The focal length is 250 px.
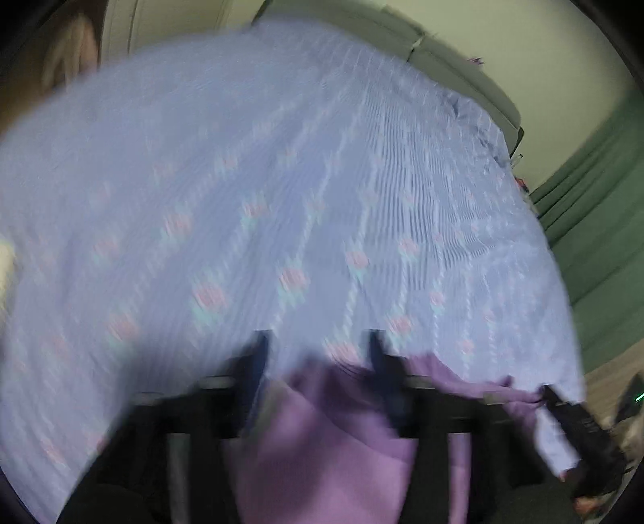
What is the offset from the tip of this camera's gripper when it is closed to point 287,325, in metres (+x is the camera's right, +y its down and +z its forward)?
(-0.020, 0.000, 0.031)

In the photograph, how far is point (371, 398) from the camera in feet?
0.48

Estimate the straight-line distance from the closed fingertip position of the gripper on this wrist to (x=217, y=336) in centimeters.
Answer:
6.3

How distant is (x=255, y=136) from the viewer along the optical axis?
0.24m

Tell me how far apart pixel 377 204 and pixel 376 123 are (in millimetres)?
241

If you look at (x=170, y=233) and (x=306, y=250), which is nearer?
(x=170, y=233)

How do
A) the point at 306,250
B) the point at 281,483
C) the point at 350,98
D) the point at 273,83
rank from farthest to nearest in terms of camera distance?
the point at 350,98
the point at 273,83
the point at 306,250
the point at 281,483

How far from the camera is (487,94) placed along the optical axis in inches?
35.71

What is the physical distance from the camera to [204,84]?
0.903 ft

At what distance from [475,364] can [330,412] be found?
0.17 metres

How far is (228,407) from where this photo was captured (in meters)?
0.07

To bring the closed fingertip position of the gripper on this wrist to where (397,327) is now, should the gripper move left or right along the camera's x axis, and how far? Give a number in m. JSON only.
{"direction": "right", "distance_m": 0.065}

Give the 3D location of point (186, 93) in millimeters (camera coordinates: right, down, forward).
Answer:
(-192, -262, 248)

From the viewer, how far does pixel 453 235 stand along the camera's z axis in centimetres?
29.4

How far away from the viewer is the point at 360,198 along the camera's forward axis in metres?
0.25

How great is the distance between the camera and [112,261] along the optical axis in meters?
0.13

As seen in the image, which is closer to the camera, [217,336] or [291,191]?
[217,336]

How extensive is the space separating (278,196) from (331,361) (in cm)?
14.5

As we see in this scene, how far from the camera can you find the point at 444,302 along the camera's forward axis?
228 millimetres

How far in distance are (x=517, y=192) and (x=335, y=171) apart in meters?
0.94

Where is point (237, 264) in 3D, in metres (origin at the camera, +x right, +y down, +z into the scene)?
(-0.057, -0.006, 0.167)

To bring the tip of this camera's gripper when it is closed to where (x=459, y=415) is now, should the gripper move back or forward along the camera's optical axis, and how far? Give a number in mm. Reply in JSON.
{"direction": "back", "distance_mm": 72}

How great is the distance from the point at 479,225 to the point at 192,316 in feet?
1.39

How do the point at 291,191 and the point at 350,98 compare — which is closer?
the point at 291,191

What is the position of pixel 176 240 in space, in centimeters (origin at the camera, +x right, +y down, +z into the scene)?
(-10.2, -2.4, 15.6)

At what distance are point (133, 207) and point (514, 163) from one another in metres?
2.19

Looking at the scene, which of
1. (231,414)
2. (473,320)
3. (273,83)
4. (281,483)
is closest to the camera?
(231,414)
